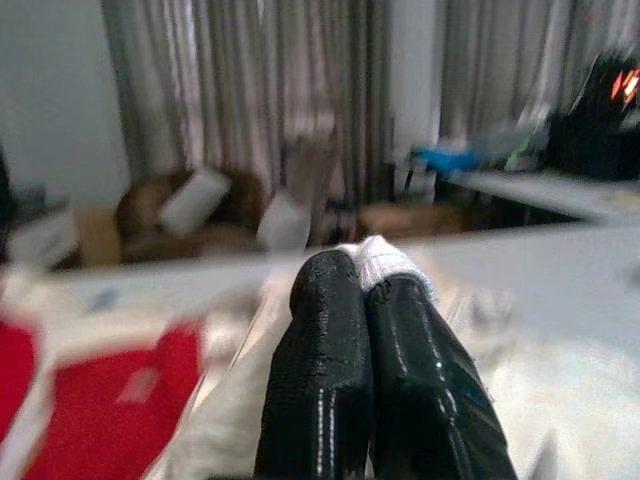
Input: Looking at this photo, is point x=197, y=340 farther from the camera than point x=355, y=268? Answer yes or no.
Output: Yes.
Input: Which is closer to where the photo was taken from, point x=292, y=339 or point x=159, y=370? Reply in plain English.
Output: Point x=292, y=339 is closer.
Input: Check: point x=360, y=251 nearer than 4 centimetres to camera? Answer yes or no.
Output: No.
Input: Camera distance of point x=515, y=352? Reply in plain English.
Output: I'd say 36.1 centimetres.
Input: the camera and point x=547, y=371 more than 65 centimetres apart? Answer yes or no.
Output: No.
